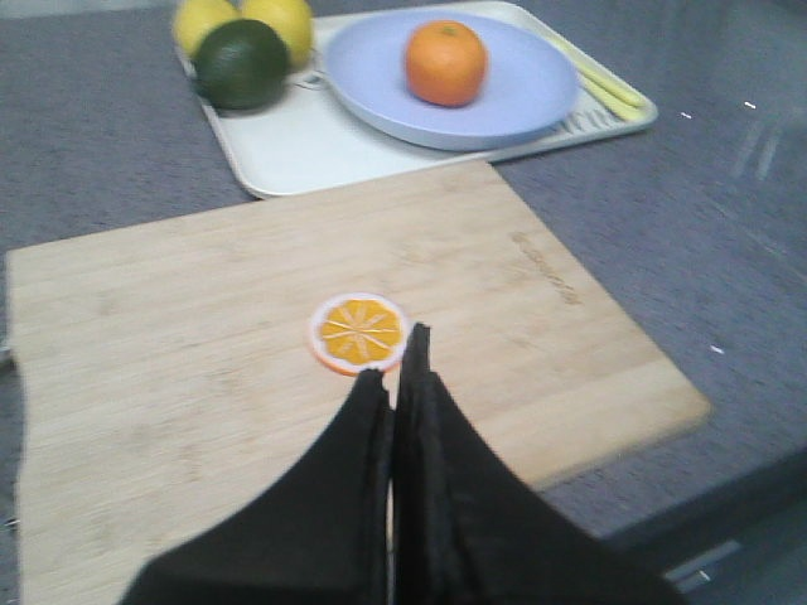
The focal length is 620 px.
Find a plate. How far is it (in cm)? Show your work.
Position in the image: (531, 88)
Endpoints: (323, 55), (573, 105)
Size in the image = √((573 - 323)² + (105 - 55)²) = 255 px
Physical size ≈ 21.8 cm
Distance = focal length · physical size / size in the image = 620 · 21.8 / 255 = 53.0 cm
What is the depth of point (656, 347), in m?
0.350
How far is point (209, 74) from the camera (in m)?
0.484
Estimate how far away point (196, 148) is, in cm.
48.2
